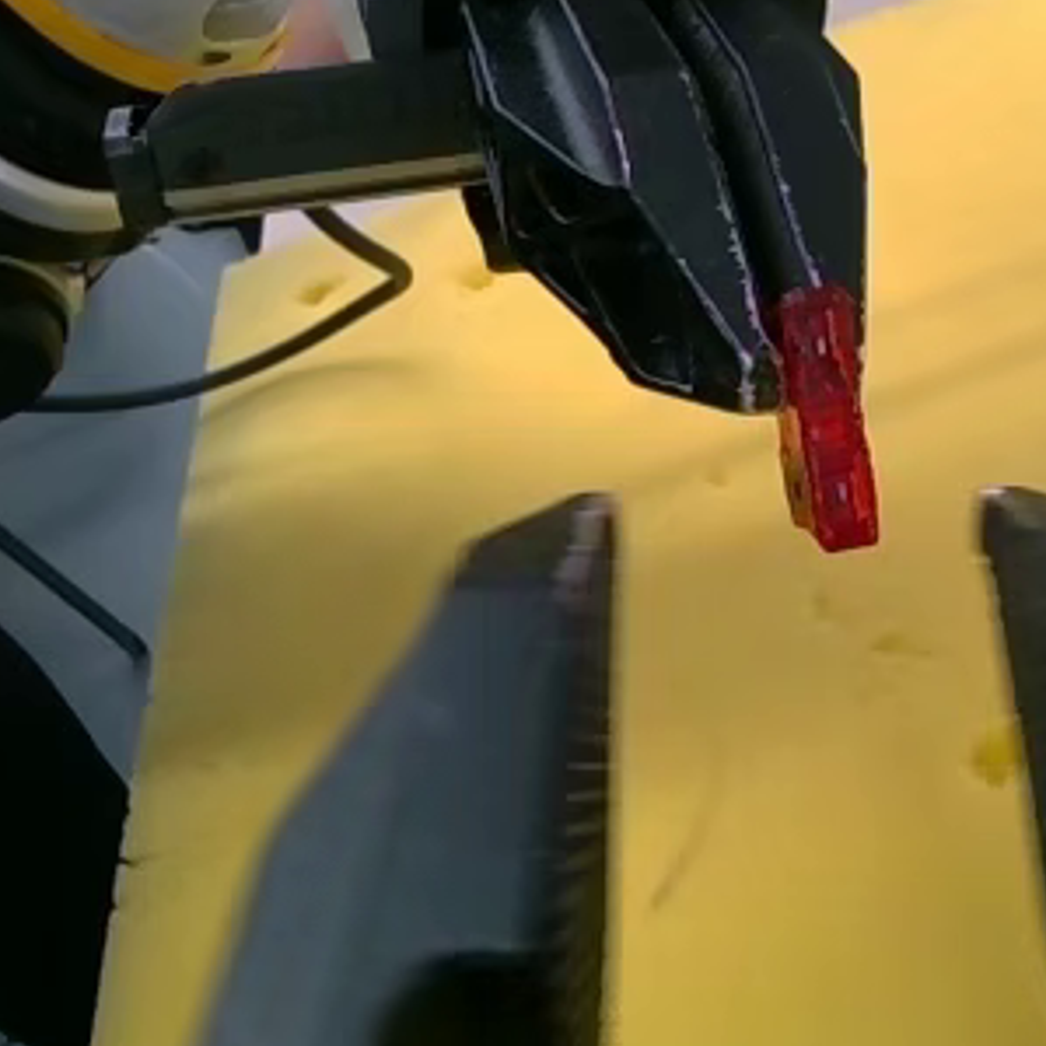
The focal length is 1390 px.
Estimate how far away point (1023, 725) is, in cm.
9.8
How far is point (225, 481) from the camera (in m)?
0.379
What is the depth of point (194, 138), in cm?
15.3
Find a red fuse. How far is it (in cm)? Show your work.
Location: (823, 372)
Opposite edges: (810, 288), (836, 549)
Size in the image = sqrt((836 - 810)^2 + (549 - 288)^2) = 262 px
True size ≈ 1.9 cm
Distance from the camera = focal length * true size / size in the image = 1390 * 1.9 / 262 = 10.1 cm
